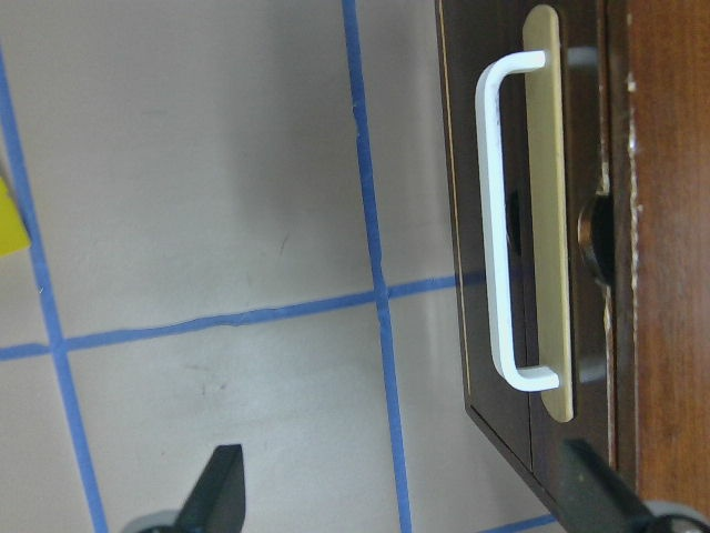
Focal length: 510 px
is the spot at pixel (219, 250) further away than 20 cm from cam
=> yes
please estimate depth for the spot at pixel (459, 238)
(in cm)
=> Approximately 39.7 cm.
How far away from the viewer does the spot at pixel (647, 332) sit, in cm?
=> Maybe 21.1 cm.
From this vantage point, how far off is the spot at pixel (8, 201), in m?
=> About 0.348 m from the camera.
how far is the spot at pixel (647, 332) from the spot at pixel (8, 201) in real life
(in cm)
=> Estimated: 38.9 cm.
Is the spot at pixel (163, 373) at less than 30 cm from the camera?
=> no
